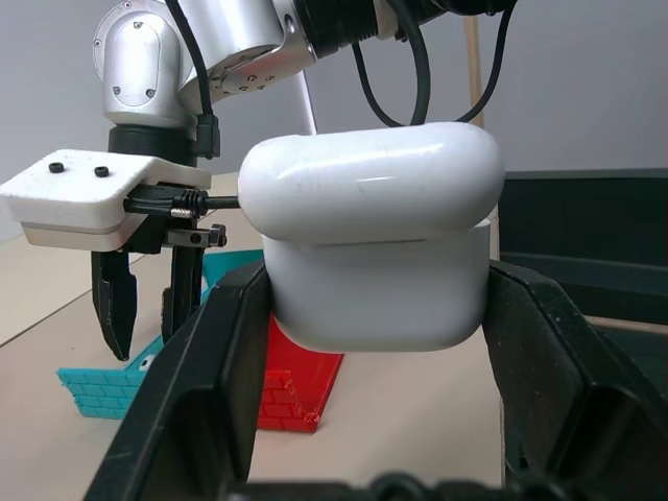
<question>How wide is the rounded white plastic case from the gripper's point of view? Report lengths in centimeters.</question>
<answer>4.7</answer>
